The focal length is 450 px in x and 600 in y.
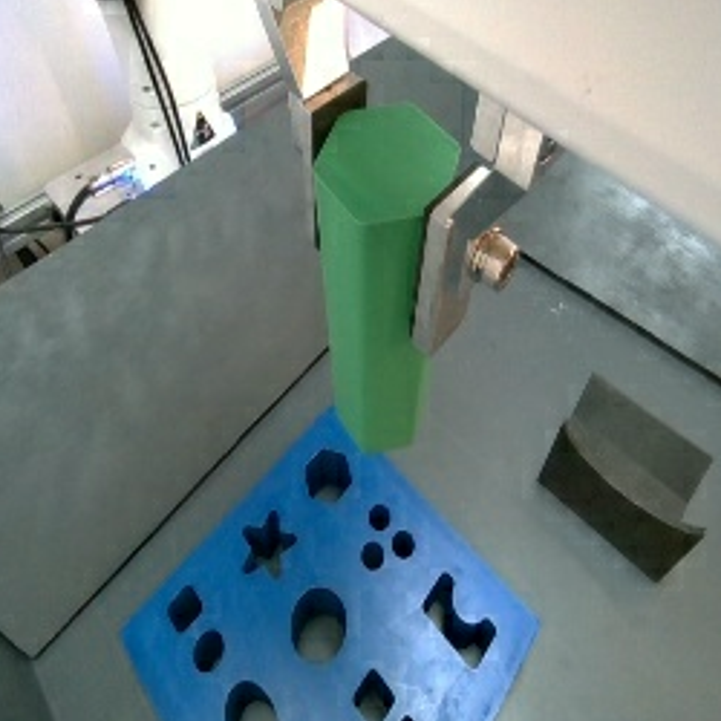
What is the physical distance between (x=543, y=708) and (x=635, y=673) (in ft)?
0.273

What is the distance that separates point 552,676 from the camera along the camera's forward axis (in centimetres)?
37.2

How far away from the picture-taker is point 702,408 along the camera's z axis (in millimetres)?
509

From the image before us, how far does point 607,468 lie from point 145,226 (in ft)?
1.613

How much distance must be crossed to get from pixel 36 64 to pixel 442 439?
729 millimetres

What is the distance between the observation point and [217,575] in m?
0.361

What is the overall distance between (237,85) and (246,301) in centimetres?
62.5

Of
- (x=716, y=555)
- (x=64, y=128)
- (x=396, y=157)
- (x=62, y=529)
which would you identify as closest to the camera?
(x=396, y=157)

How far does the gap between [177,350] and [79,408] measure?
9.3 centimetres

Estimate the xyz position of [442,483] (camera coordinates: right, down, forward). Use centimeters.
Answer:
(8.3, 9.3, 46.0)

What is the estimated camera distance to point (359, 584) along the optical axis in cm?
35.8

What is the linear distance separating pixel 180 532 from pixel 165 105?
37.0 cm

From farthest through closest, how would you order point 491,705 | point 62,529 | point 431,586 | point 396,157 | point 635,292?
point 635,292 → point 62,529 → point 431,586 → point 491,705 → point 396,157

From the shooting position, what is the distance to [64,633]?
384 mm

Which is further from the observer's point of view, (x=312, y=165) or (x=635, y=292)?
(x=635, y=292)

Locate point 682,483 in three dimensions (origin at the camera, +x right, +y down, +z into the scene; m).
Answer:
(0.315, 0.090, 0.444)

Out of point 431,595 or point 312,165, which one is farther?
point 431,595

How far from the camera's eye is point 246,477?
0.462m

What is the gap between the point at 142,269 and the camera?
424mm

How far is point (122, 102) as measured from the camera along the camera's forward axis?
77.8 centimetres

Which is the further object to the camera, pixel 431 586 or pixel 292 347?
pixel 292 347

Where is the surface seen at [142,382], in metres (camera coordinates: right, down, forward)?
(-0.207, 0.015, 0.423)

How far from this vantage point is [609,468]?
46.1 centimetres
